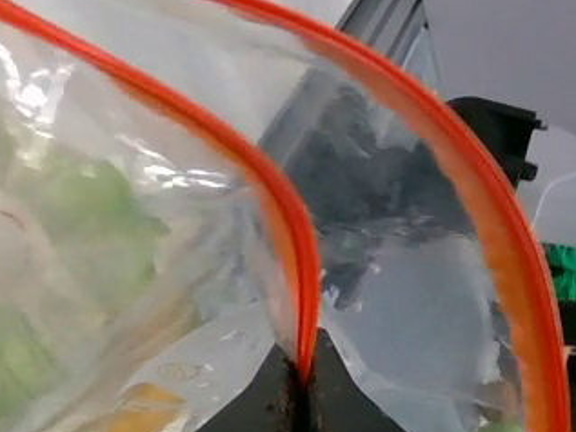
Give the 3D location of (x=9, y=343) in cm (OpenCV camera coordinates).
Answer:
(-10.3, 4.8, 26.4)

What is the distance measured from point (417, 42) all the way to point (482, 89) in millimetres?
113

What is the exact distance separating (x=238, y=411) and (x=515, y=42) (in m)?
0.72

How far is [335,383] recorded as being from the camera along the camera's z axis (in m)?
0.11

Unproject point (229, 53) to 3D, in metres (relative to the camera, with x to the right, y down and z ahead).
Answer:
(-0.035, -0.099, 0.442)

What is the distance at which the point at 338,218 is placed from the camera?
19.09 inches

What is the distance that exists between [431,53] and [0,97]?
1.873 ft

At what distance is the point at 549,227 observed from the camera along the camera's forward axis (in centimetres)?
43.6

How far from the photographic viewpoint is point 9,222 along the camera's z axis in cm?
26.9

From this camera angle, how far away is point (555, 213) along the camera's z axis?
1.411 feet

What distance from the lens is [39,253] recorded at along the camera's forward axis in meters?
0.28

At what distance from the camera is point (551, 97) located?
0.77m

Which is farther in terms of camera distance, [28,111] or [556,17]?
[556,17]

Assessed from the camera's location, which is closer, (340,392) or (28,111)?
(340,392)

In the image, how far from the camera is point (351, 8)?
2.069 ft
